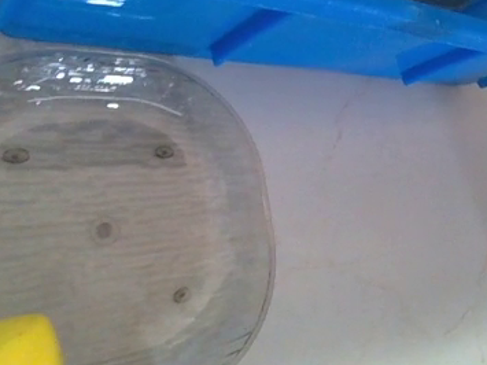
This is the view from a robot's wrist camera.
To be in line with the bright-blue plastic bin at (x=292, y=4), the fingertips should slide 0.012 m left.
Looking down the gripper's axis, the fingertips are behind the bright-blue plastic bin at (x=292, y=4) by 0.134 m.
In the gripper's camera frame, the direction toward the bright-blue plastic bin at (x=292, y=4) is up.
